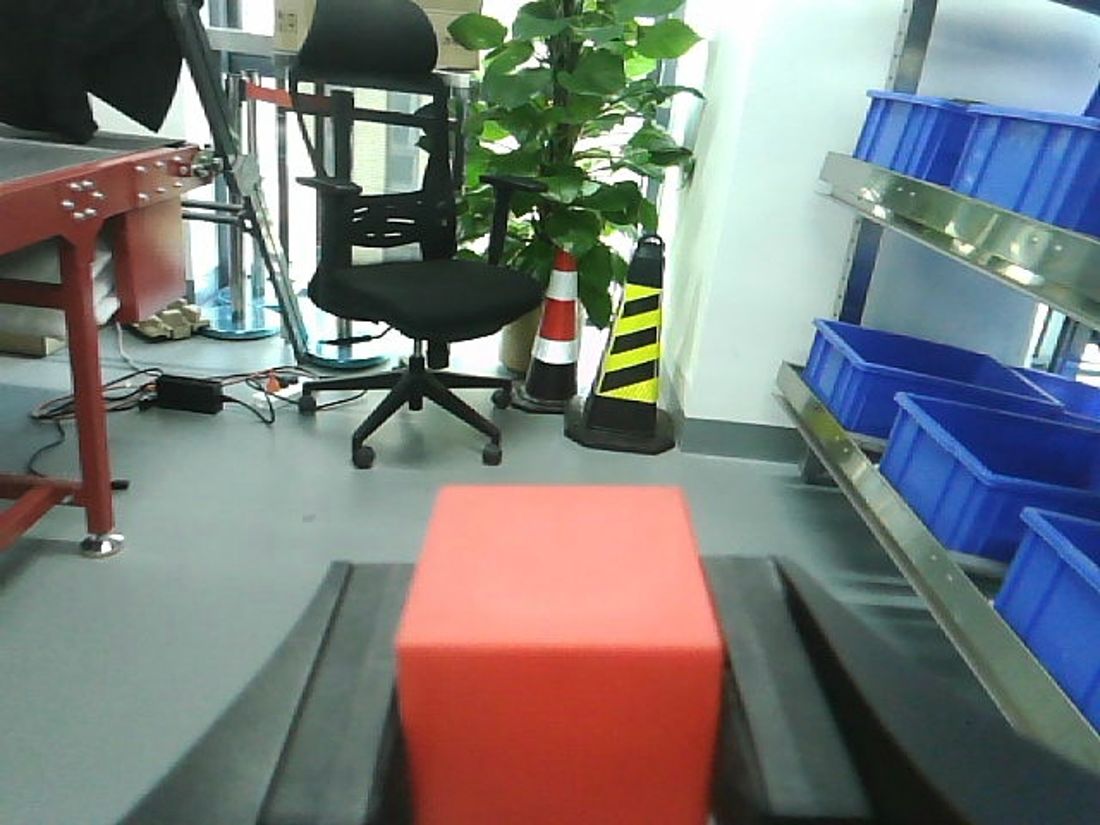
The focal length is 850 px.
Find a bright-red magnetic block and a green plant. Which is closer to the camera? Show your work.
Bright-red magnetic block: pixel (559, 636), depth ≈ 8.0 cm
Green plant: pixel (568, 103), depth ≈ 254.2 cm
Depths: 8.0 < 254.2
Closer: bright-red magnetic block
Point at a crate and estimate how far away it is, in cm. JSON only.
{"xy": [1049, 600], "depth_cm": 117.3}
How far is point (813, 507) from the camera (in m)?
2.247
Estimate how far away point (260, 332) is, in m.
3.031
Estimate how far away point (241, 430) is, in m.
2.354
